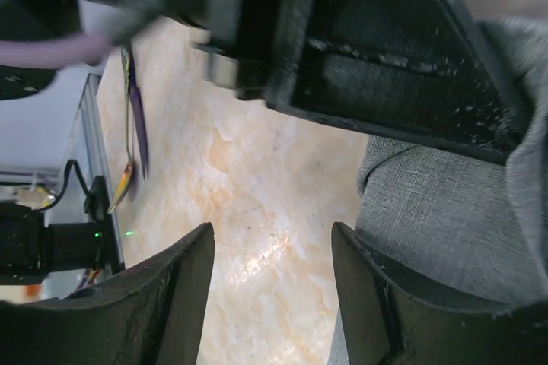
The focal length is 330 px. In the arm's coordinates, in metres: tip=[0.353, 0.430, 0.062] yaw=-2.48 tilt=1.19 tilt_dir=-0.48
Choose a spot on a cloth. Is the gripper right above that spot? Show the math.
Cloth: pixel (493, 227)
Going straight down, the gripper lands at: (325, 230)
Offset right in the image: about 0.080 m
Offset up in the image: about 0.001 m
Image right, in the arm's axes = (cos(yaw), sin(yaw)) = (cos(-2.48), sin(-2.48)) = (-0.789, -0.614)
Image up, in the arm's axes = (-sin(yaw), cos(yaw)) = (0.614, -0.789)
Move = offset right * image right + offset up * image up = 0.080 * (-0.789, -0.614) + 0.001 * (0.614, -0.789) = (-0.063, -0.050) m
Goal = tip + move = (0.353, 0.430) + (-0.063, -0.050) = (0.290, 0.380) m
Length of the move = sqrt((-0.063)^2 + (-0.050)^2) = 0.080 m
Lined up (within 0.02 m)? 0.080 >= 0.02, so no
